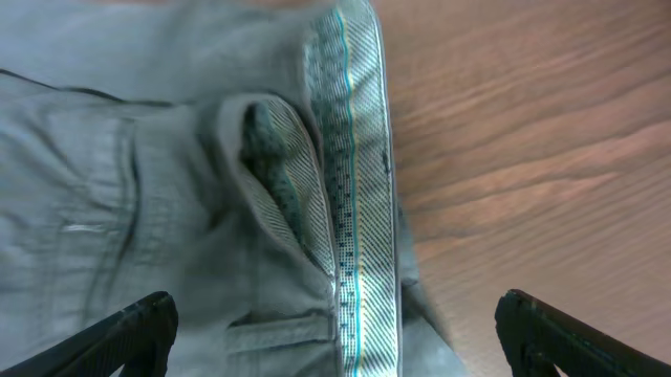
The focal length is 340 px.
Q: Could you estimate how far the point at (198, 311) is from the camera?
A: Roughly 19.7 centimetres.
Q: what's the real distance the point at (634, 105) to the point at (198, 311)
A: Roughly 31.1 centimetres.
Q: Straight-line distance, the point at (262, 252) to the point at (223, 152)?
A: Roughly 6.7 centimetres.
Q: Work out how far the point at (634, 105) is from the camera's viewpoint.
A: Roughly 22.8 centimetres.
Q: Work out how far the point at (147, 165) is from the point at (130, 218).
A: Roughly 3.4 centimetres.
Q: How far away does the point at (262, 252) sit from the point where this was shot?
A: Roughly 20.3 centimetres.
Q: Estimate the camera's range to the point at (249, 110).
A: Roughly 21.2 centimetres.
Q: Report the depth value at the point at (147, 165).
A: Roughly 21.4 centimetres.
